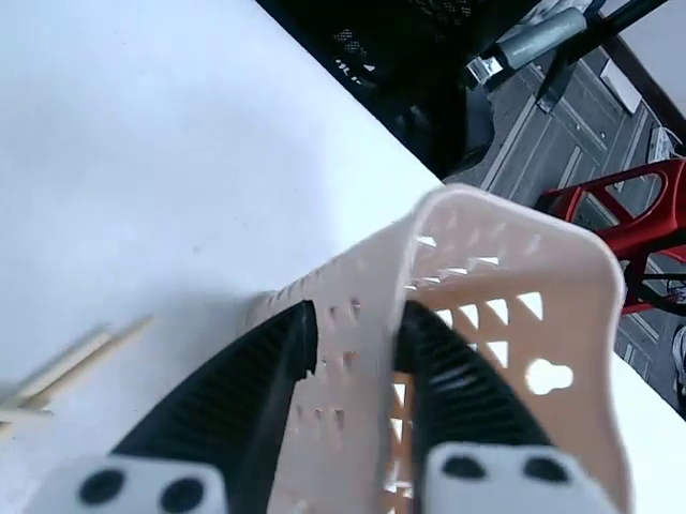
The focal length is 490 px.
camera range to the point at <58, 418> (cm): 22
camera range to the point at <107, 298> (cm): 24
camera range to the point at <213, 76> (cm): 30
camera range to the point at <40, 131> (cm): 25
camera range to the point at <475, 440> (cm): 8
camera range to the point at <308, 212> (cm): 30
